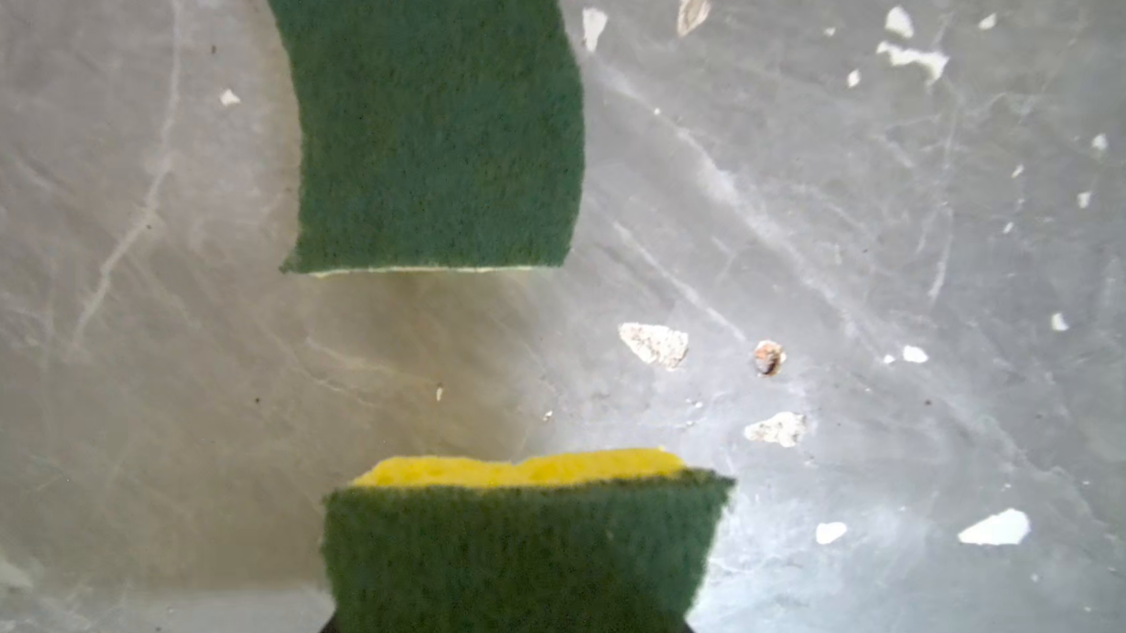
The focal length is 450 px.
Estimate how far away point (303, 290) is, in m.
0.12
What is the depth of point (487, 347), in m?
0.13
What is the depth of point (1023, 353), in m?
0.15
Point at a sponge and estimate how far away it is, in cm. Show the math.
Position in the image: (430, 51)
Endpoints: (300, 117), (581, 111)
Size in the image = sqrt((581 - 300)^2 + (117 - 111)^2) = 281 px
Physical size ≈ 6.5 cm
Distance from the camera = focal length * physical size / size in the image = 450 * 6.5 / 281 = 10.4 cm
